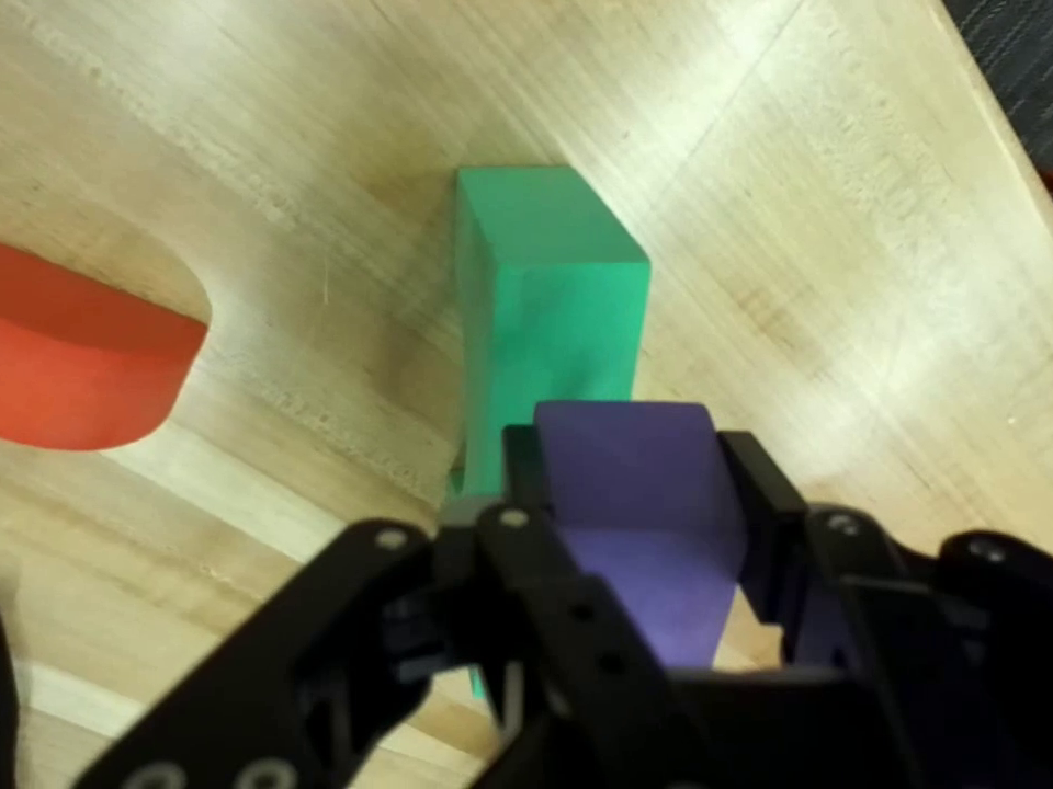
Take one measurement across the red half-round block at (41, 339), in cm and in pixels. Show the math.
True span ≈ 5.2 cm
Opposite edges: (1, 438), (69, 271)
Span in the image = √((69 - 1)² + (438 - 271)²) = 180 px
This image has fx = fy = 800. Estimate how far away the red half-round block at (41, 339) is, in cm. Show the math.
Distance from the camera = focal length · true span / span in the image = 800 · 5.2 / 180 = 23.1 cm
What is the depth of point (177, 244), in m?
0.245
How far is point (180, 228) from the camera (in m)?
0.242
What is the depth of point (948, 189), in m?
0.273
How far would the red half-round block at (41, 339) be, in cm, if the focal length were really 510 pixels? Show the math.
Distance from the camera = focal length · true span / span in the image = 510 · 5.2 / 180 = 14.7 cm
